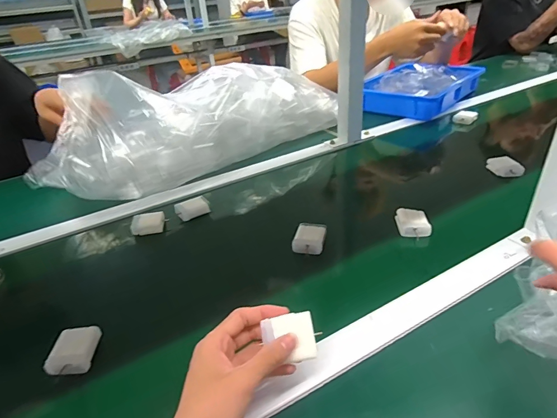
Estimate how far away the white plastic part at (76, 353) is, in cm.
40.5
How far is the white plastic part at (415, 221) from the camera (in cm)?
55.8
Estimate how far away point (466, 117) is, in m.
0.905
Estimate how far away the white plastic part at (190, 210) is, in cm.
64.1
